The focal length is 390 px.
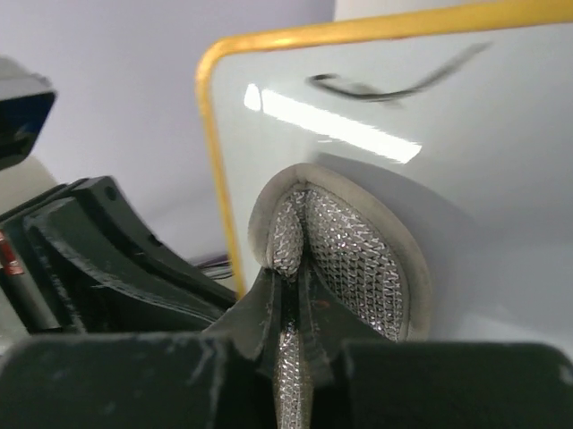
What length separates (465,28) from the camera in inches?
3.47

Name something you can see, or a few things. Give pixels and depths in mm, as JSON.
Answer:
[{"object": "curved black stroke", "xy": [380, 96], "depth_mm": 101}]

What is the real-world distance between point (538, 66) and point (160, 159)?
1.817ft

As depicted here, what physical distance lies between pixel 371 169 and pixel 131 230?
127mm

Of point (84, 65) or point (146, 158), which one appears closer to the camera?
point (84, 65)

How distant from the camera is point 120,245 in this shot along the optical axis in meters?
0.181

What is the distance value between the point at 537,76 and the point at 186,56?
0.458m

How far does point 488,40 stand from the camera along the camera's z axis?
0.087 meters

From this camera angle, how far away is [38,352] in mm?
34

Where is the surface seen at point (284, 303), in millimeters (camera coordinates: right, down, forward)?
(-1, 23, 100)

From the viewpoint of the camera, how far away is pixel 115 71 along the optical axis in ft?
1.559

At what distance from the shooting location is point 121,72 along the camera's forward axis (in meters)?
0.476

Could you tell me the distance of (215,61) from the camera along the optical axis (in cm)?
11.9

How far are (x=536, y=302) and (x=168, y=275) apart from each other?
0.500ft

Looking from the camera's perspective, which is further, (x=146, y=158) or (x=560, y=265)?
(x=146, y=158)

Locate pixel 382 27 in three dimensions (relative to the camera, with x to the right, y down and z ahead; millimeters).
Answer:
(24, -47, 96)

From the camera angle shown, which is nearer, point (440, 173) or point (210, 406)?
point (210, 406)

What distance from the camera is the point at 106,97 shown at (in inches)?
19.57
